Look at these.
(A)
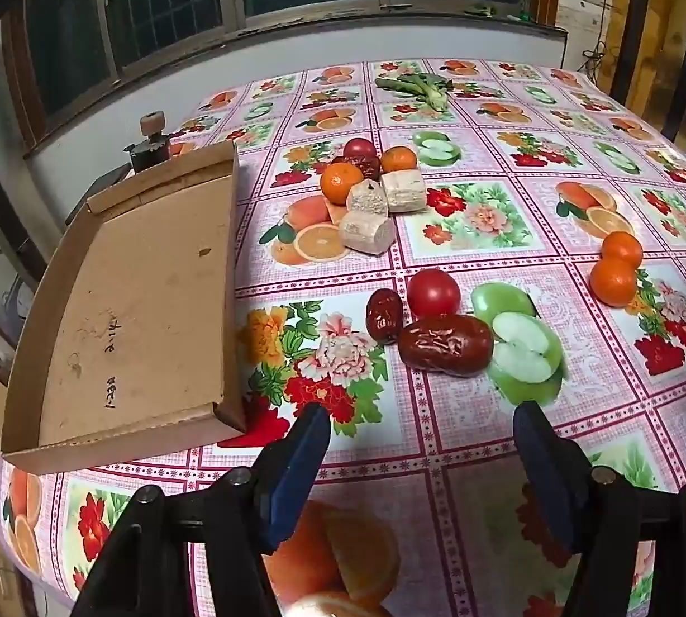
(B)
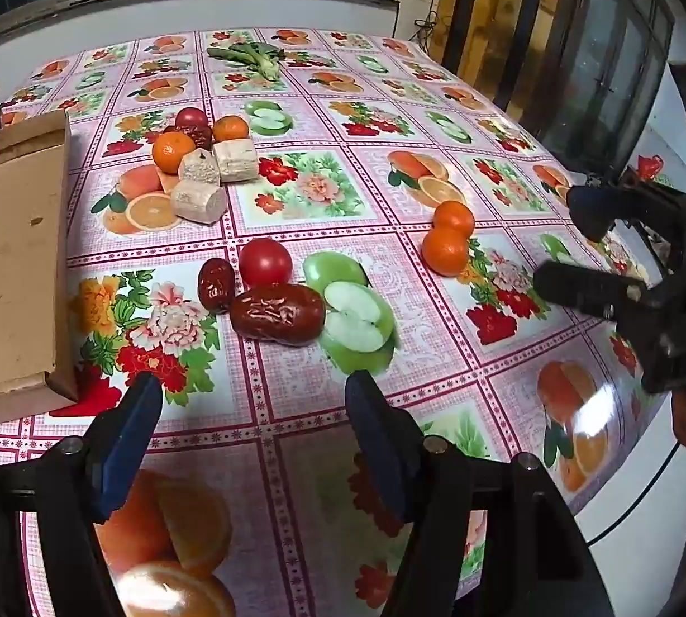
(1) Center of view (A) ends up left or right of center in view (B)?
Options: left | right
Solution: left
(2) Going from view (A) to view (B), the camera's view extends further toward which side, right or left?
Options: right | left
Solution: right
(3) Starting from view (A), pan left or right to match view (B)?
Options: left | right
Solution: right
